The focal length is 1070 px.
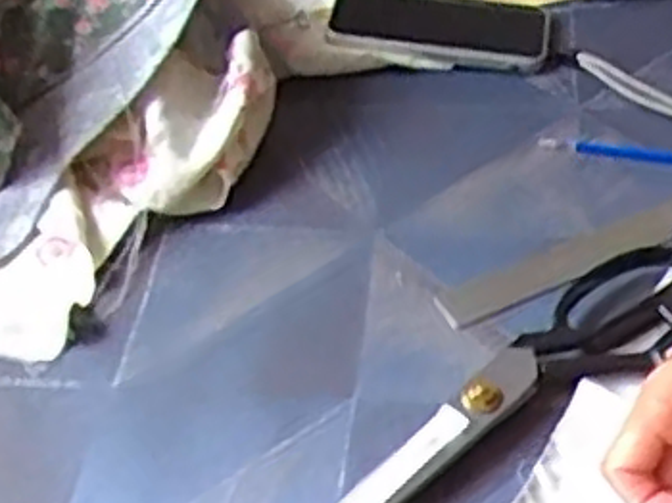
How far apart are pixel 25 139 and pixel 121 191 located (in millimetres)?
59

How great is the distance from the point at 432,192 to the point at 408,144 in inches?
2.12

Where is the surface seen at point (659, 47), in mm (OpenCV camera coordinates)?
(225, -143, 736)

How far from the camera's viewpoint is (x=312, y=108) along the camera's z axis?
0.71 metres

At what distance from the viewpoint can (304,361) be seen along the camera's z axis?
1.817 ft

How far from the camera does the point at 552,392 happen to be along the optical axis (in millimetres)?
514

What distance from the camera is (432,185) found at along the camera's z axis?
647 mm

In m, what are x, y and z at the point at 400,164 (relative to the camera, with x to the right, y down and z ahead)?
(0.040, -0.054, 0.666)

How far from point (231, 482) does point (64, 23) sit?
32.2 cm

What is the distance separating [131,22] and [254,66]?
78 millimetres

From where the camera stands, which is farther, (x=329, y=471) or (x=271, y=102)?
(x=271, y=102)

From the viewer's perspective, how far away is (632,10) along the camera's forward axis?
764mm

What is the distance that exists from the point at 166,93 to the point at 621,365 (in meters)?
0.31

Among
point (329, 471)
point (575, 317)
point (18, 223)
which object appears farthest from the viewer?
point (18, 223)

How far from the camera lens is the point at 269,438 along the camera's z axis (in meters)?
0.52

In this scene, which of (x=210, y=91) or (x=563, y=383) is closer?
(x=563, y=383)

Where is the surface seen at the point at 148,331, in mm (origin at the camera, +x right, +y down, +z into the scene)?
(-98, 43, 575)

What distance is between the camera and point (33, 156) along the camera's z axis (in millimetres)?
631

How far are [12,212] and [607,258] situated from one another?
0.34 meters

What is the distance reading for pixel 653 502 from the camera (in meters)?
0.44

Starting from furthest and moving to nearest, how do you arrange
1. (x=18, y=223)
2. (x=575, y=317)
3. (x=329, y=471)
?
(x=18, y=223) → (x=575, y=317) → (x=329, y=471)

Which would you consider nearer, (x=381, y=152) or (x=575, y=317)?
(x=575, y=317)

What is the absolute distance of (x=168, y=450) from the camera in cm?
51.9
